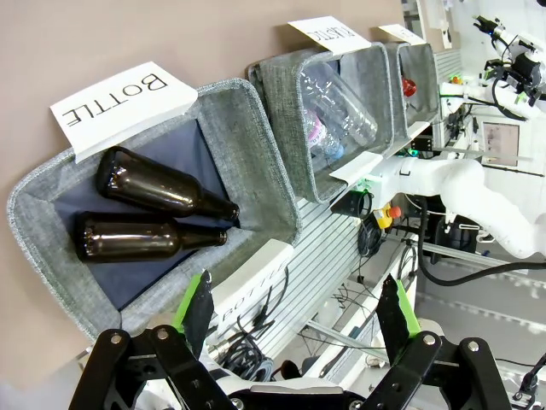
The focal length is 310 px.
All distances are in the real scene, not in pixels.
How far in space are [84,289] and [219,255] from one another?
0.187 m

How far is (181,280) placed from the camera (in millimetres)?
384

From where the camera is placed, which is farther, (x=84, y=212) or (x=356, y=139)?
(x=356, y=139)

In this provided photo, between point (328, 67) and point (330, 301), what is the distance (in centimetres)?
80.8

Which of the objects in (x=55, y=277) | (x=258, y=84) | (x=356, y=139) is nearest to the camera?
(x=55, y=277)

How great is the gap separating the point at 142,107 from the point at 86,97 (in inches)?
2.81

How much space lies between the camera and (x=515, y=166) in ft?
6.699

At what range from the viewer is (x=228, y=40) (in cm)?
39.4

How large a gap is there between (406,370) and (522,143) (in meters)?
2.861

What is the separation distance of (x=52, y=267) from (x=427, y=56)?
3.143ft

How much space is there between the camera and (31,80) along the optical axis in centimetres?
23.1

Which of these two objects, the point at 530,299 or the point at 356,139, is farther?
the point at 530,299

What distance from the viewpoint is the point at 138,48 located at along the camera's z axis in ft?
1.014

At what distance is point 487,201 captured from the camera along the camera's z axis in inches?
26.93

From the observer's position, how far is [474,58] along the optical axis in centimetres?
184.3

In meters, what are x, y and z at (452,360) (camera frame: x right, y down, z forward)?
(0.065, 0.054, 0.089)

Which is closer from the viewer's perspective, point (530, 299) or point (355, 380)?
point (355, 380)

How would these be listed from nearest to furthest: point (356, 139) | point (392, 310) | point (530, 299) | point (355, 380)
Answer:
point (392, 310)
point (356, 139)
point (355, 380)
point (530, 299)

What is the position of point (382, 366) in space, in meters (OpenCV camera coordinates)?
(0.442, 0.634, 1.085)

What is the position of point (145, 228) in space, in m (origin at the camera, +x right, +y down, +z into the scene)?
(-0.140, 0.021, 0.321)

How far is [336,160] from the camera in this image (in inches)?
22.61

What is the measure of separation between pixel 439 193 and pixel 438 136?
1127mm

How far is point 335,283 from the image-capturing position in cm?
102.7
